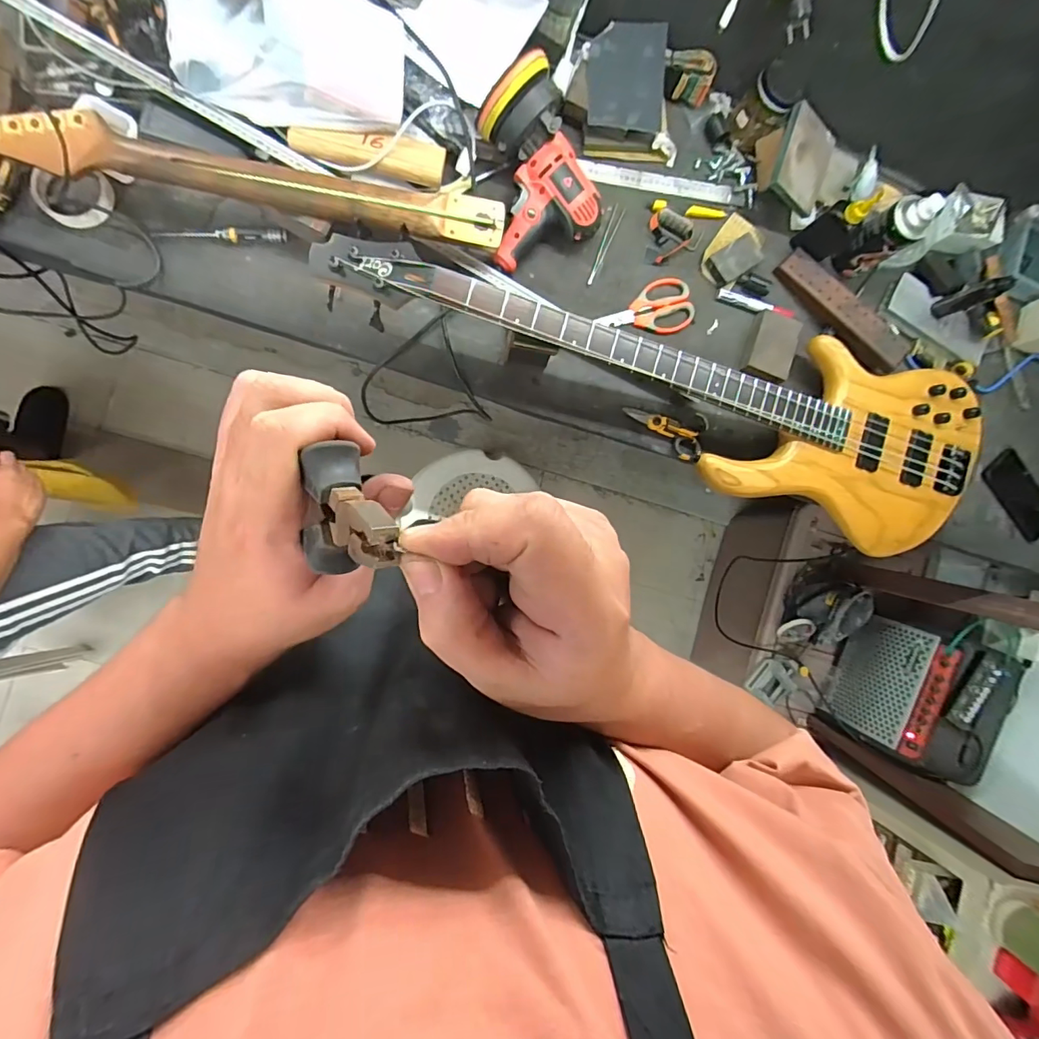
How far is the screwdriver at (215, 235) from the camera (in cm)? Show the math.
Edges: (152, 236), (288, 236)
Actual size across the view ~ 18.7 cm
Size in the image = 288 - 152 = 136 px
Focal length ~ 490 px
Depth = focal length * actual size / size in the image = 490 * 18.7 / 136 = 67.4 cm
